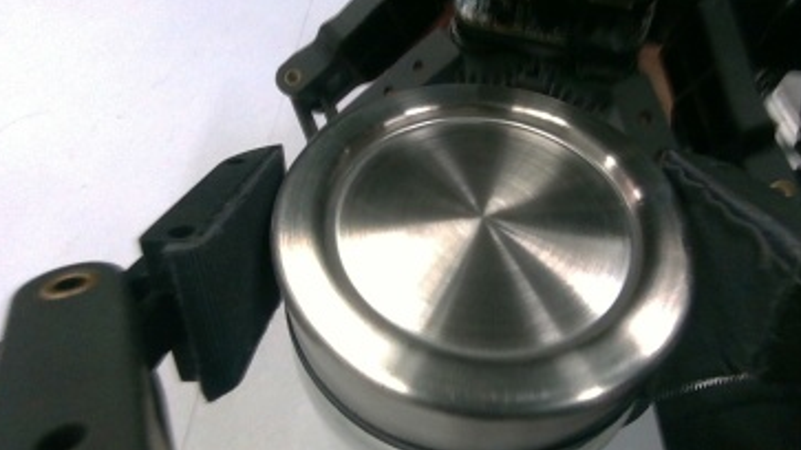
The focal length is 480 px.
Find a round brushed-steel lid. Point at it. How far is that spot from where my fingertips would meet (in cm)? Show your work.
Where the fingertips would meet: pixel (462, 200), depth ≈ 10.8 cm
Round brushed-steel lid: pixel (482, 261), depth ≈ 8.1 cm
Ahead = object depth − fingertip depth = 8.1 − 10.8 = -2.7 cm
Right of the fingertips ≈ 0.2 cm
Down from the fingertips ≈ 1.1 cm
Straight-line distance = √(ahead² + right² + down²) = √((-2.7)² + 0.2² + 1.1²) = 2.9 cm
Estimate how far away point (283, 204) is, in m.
0.09
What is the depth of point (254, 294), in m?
0.09
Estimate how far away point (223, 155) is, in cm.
28.5
